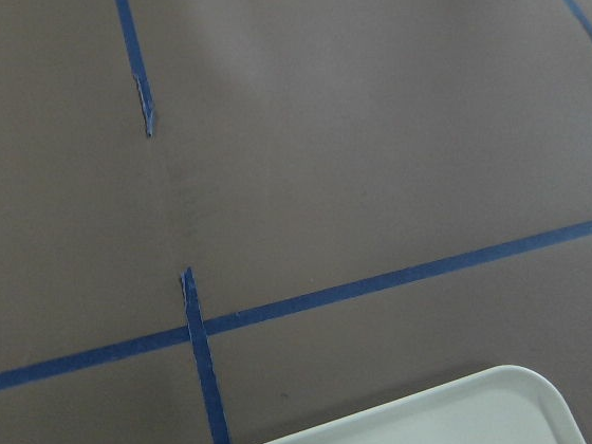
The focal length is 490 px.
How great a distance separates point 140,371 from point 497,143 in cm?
30.0

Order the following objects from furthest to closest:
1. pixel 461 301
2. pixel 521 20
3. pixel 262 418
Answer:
1. pixel 521 20
2. pixel 461 301
3. pixel 262 418

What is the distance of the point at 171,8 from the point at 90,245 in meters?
0.209

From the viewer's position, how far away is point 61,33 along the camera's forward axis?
14.69 inches

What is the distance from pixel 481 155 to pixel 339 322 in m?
0.171

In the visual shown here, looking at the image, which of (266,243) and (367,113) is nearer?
(266,243)

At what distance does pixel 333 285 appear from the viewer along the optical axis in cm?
31.6

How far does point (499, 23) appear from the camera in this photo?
0.432 m

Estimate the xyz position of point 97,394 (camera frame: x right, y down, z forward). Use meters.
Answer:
(-0.112, 0.097, 0.273)

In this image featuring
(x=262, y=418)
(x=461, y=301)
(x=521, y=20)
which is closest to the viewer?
(x=262, y=418)

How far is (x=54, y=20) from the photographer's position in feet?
1.239

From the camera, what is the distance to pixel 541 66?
41.7cm

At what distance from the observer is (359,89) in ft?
1.262

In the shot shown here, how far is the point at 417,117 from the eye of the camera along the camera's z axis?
379mm

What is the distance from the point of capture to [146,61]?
14.62 inches

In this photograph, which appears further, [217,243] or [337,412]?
[217,243]

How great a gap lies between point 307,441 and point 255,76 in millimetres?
259

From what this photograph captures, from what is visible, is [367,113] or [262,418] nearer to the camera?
[262,418]

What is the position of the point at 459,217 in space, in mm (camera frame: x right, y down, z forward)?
(114, -3, 348)

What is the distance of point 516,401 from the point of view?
29.7 cm

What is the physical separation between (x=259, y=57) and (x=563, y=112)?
24.6 centimetres

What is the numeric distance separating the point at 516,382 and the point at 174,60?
12.76 inches

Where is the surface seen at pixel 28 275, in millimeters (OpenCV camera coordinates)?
(-164, 33, 295)
